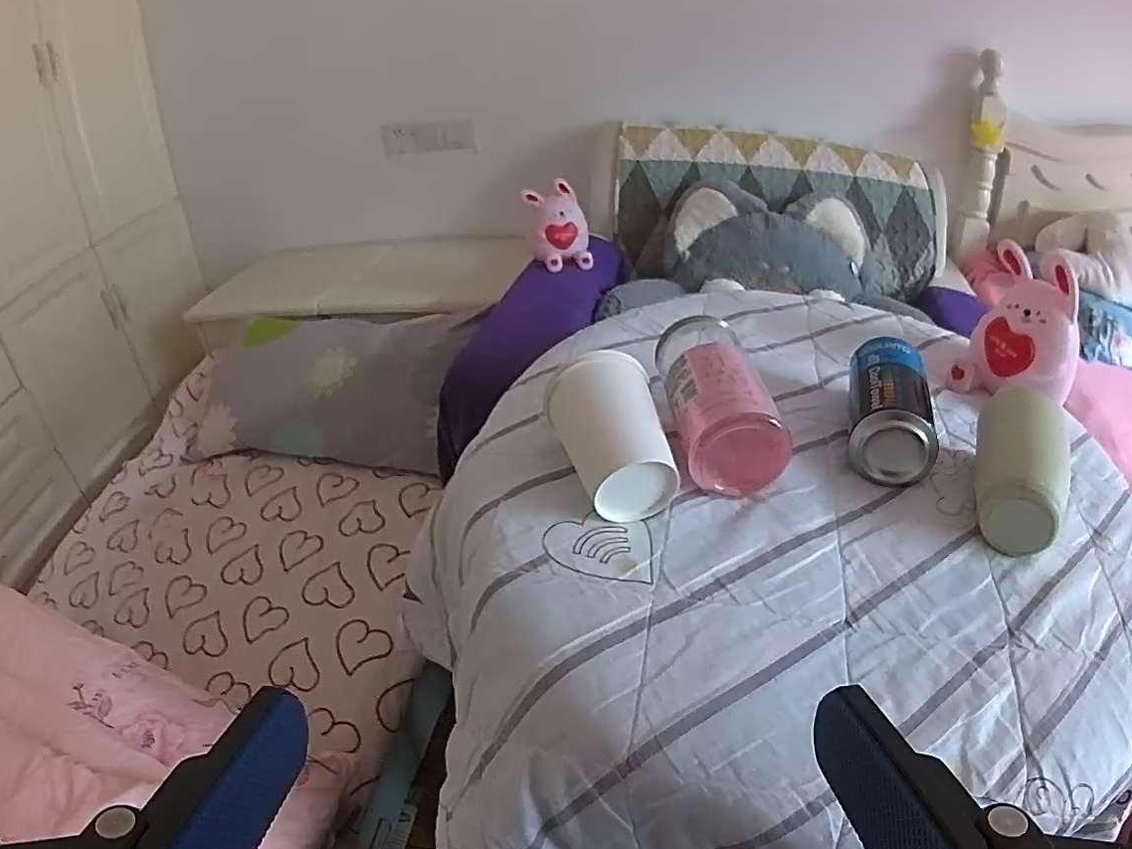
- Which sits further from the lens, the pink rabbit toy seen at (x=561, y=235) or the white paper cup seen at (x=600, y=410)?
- the pink rabbit toy
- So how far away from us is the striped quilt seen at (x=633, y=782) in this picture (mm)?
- approximately 272 mm
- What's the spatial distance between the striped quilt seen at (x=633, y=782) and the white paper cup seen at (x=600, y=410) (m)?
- approximately 0.209 m
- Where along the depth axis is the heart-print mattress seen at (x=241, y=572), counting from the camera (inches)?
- approximately 37.1 in
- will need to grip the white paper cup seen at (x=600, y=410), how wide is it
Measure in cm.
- approximately 5.8 cm
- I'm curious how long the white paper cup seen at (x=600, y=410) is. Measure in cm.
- approximately 10.7 cm
